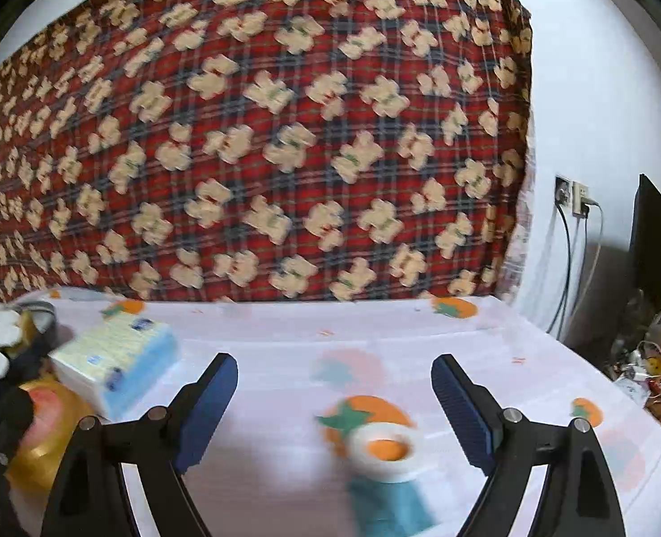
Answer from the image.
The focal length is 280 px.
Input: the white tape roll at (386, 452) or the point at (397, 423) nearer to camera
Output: white tape roll at (386, 452)
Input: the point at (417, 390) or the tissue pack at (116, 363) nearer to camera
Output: tissue pack at (116, 363)
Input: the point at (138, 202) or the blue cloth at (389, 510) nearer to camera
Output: blue cloth at (389, 510)
